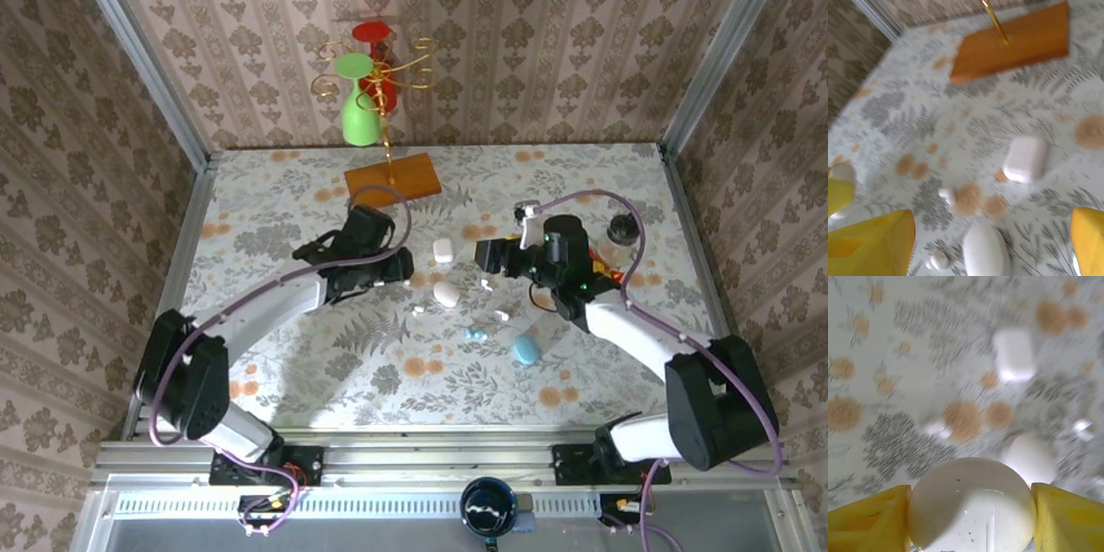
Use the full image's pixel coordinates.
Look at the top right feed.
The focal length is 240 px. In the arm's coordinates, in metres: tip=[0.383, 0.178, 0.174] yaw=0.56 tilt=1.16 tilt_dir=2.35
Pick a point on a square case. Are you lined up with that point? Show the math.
Square case: at (1025, 158)
Spot straight below the gripper: (1074, 271)
Gap right in the image ~ -0.024 m
Gap up in the image ~ 0.109 m
Image right, in the arm's axes = (cos(yaw), sin(yaw)) = (cos(0.56), sin(0.56)) = (0.847, 0.531)
Image up, in the arm's axes = (-sin(yaw), cos(yaw)) = (-0.531, 0.847)
Move = gap right * image right + gap up * image up = -0.024 * (0.847, 0.531) + 0.109 * (-0.531, 0.847) = (-0.078, 0.080) m
Goal = tip + move = (0.383, 0.178) + (-0.078, 0.080) = (0.305, 0.258) m
Distance to move = sqrt((-0.078)**2 + 0.080**2) = 0.112 m
Lined up (within 0.02 m)? 0.112 >= 0.02, so no
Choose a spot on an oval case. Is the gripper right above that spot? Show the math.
Oval case: at (985, 250)
Spot straight below the gripper: (1074, 271)
Gap right in the image ~ -0.073 m
Gap up in the image ~ 0.020 m
Image right, in the arm's axes = (cos(yaw), sin(yaw)) = (cos(0.56), sin(0.56)) = (0.847, 0.531)
Image up, in the arm's axes = (-sin(yaw), cos(yaw)) = (-0.531, 0.847)
Move = gap right * image right + gap up * image up = -0.073 * (0.847, 0.531) + 0.020 * (-0.531, 0.847) = (-0.072, -0.022) m
Goal = tip + move = (0.383, 0.178) + (-0.072, -0.022) = (0.311, 0.156) m
Distance to move = sqrt((-0.072)**2 + (-0.022)**2) = 0.075 m
Lined up (within 0.02 m)? 0.075 >= 0.02, so no
